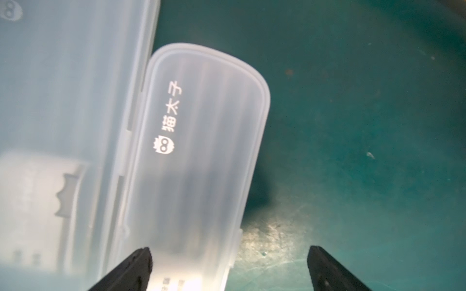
Where in the image can you see a logo?
[167, 145]

